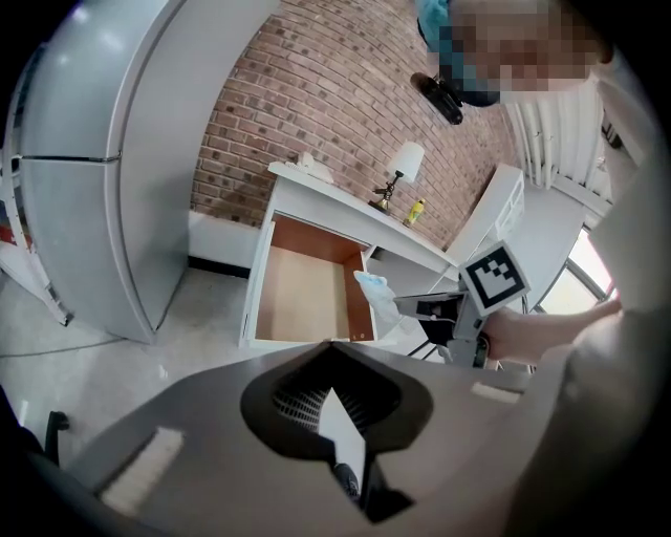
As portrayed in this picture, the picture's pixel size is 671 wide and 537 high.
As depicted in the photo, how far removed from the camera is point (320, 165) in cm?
71.5

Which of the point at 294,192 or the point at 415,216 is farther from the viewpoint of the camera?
the point at 415,216

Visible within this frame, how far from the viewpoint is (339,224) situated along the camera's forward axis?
40.0 cm

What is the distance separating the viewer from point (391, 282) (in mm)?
1025

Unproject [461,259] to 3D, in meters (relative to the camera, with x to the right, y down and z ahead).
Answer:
(1.328, -0.074, 1.383)

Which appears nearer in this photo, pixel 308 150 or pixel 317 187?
pixel 317 187

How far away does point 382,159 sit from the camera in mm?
834

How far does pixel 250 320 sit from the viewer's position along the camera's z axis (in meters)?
0.24

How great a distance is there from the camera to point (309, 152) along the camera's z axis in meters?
0.71

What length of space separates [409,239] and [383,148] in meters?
0.68

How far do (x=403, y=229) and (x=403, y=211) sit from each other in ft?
2.75

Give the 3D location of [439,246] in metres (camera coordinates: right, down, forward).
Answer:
(1.177, -0.219, 1.561)

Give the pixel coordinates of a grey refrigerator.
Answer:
(106, 158)

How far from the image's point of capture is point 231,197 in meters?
0.71

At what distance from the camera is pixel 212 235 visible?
761 millimetres

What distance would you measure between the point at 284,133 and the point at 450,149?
1.20 m

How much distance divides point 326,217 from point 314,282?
0.20 m

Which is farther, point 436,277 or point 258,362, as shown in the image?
point 436,277
